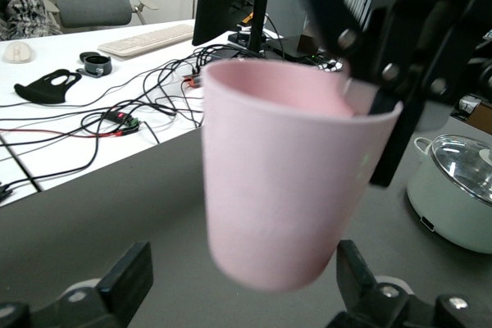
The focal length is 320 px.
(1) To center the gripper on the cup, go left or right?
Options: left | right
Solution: right
